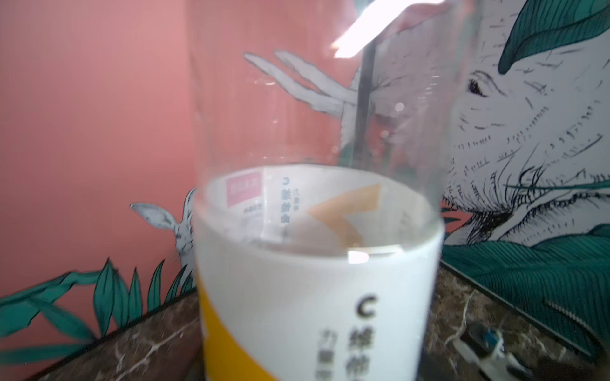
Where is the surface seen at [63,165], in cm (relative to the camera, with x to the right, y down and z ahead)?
(-44.4, -3.2, 40.3)

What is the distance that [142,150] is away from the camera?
0.469 meters

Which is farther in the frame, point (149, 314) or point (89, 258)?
point (149, 314)

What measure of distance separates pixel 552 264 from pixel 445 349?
1.045 ft

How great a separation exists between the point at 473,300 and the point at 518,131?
1.338 ft

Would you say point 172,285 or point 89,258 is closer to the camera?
point 89,258

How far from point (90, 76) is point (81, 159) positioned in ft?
0.483

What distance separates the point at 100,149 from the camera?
427mm

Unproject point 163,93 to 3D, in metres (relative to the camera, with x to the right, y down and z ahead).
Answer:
(-0.288, -0.181, 0.456)

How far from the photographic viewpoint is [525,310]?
1.881ft

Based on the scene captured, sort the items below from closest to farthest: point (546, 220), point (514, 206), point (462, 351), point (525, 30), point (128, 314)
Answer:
point (462, 351)
point (525, 30)
point (546, 220)
point (514, 206)
point (128, 314)

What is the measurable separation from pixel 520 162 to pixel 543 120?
9.1 centimetres

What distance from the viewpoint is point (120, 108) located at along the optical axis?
16.68 inches

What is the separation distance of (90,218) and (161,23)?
15.84 inches

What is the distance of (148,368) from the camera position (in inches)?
18.55

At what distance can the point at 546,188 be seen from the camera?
0.473m

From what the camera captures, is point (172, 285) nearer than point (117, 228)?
No

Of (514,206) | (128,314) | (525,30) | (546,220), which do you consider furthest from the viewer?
(128,314)

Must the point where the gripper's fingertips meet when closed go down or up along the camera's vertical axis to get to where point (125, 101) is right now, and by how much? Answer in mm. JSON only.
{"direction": "up", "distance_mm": 204}

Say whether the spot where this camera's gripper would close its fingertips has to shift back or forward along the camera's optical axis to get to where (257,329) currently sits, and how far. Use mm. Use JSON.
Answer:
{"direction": "back", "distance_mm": 49}

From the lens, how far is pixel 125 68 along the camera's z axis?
1.340 feet

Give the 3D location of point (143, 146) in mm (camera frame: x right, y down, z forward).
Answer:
(-339, -76, 467)

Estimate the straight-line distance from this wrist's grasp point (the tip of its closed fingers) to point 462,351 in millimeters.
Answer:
377

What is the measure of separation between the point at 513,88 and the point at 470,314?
508 mm

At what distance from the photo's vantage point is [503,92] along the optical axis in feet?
1.585

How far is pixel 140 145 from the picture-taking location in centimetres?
46.4

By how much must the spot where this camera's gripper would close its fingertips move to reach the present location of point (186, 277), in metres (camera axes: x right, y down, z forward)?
(-0.329, 0.208, 0.538)
